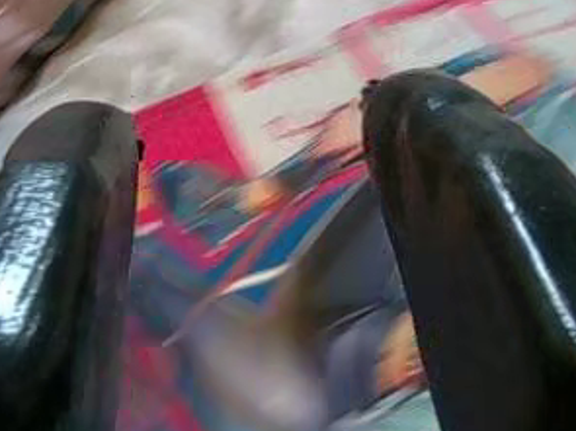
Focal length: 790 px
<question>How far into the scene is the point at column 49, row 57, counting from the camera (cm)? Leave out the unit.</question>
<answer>32.6</answer>
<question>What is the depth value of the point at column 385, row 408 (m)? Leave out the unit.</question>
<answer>0.160</answer>
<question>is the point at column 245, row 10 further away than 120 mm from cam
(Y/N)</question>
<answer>Y</answer>
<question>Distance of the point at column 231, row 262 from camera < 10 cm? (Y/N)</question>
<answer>N</answer>
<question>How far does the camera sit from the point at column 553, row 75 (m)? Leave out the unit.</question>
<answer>0.183</answer>
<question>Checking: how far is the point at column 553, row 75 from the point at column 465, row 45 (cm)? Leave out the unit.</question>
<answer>2.7</answer>
